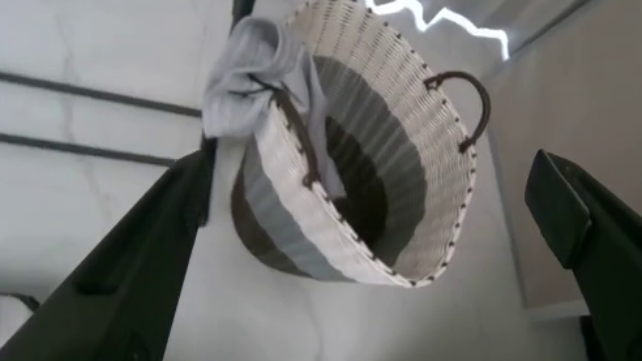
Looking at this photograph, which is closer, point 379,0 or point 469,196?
point 469,196

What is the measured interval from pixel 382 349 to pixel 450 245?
484 mm

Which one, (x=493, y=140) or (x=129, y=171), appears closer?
(x=129, y=171)

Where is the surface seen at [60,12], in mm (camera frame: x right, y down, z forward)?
(-637, -413, 1042)

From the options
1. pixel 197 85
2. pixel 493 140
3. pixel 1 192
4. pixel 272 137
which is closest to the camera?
pixel 272 137

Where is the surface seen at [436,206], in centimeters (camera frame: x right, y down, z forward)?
(20.9, 4.7, 75.9)

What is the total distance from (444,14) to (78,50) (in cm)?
115.7

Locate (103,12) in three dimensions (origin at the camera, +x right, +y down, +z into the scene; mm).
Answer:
(-553, -429, 1082)

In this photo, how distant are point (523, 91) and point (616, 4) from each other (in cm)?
32.9

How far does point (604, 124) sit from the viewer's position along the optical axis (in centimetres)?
104.8

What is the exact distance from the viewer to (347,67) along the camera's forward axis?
0.895m

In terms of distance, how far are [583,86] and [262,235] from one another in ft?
3.126

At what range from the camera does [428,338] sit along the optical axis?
41.34 inches

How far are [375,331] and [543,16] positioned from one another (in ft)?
3.880

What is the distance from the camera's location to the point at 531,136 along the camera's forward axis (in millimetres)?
1242

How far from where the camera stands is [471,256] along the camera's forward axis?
46.22 inches

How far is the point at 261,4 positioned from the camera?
49.79 inches

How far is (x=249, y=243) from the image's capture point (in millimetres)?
933

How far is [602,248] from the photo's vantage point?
0.484 ft

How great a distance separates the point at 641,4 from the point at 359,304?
1.033 m

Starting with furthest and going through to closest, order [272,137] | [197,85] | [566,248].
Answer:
1. [197,85]
2. [272,137]
3. [566,248]

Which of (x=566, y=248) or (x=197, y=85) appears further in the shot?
(x=197, y=85)

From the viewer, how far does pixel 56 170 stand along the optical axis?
911 millimetres
